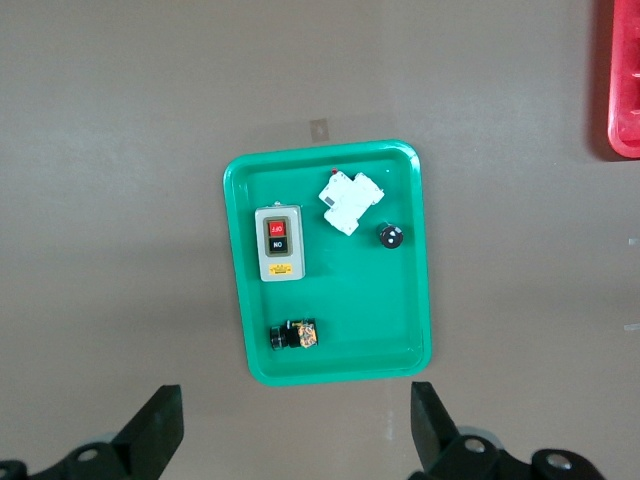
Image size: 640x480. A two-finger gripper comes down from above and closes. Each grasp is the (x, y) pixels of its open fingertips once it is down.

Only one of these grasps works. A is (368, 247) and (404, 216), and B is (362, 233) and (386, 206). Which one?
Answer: A

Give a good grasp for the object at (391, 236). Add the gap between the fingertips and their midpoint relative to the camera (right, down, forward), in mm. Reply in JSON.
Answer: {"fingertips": [[375, 246], [401, 221]], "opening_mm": 50, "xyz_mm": [89, -14, 530]}

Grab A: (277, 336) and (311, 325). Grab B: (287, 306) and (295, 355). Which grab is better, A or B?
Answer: B

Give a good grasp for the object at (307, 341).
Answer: [[295, 306], [296, 354]]

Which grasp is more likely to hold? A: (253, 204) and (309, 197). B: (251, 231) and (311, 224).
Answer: B

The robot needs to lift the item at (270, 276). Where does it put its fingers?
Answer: [[254, 243], [310, 239]]

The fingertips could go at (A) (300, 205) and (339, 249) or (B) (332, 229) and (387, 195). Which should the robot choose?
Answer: B

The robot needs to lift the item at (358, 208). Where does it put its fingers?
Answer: [[322, 177], [368, 216]]

